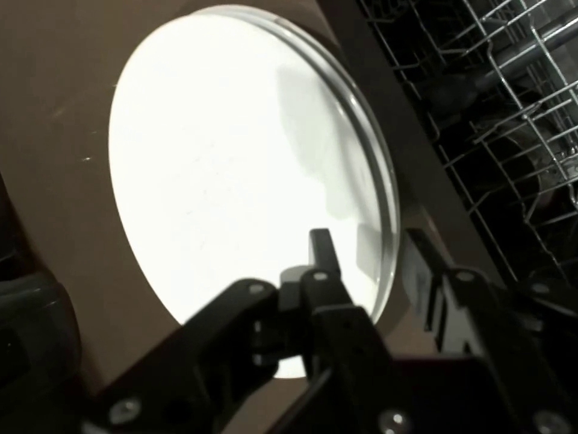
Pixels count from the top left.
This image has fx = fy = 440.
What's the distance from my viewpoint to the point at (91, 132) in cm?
37.6
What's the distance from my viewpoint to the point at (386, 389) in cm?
7.6
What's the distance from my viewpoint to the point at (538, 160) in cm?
46.2
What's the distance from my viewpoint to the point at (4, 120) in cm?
47.7
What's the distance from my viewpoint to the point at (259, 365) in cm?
12.1
